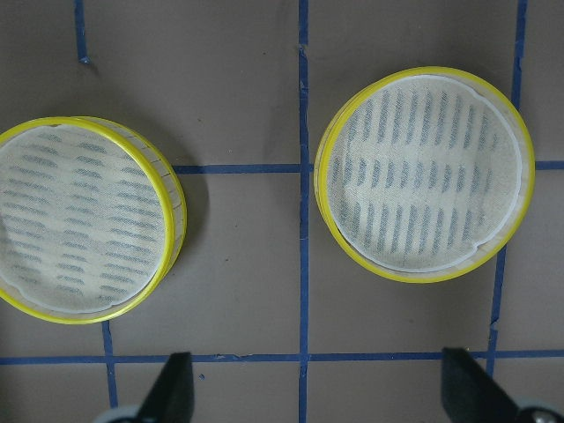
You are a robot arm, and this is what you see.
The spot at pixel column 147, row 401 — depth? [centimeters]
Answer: about 11.3 cm
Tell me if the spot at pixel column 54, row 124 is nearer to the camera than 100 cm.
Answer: yes
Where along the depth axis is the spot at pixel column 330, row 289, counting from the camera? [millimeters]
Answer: about 500 mm
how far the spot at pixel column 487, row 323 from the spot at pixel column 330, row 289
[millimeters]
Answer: about 202 mm
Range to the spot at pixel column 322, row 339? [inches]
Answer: about 20.1 in
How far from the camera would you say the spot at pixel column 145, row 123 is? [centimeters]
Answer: about 46.2 cm
